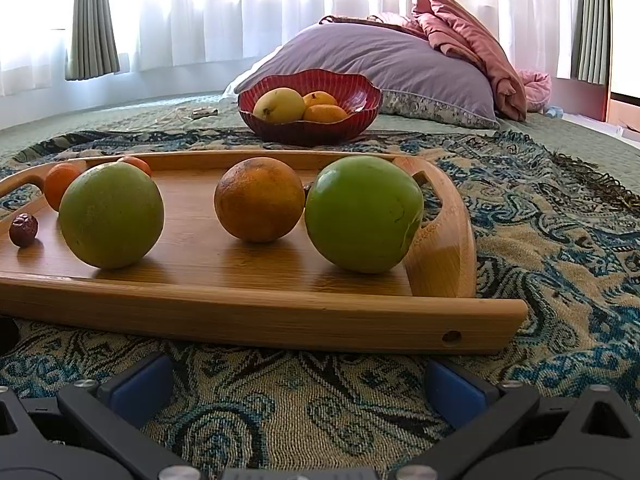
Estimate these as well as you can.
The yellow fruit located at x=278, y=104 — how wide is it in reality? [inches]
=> ~2.9 inches
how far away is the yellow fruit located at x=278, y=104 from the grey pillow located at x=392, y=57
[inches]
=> ~19.6 inches
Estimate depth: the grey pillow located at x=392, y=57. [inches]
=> ~34.1 inches
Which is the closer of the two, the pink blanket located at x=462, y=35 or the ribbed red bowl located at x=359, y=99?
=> the ribbed red bowl
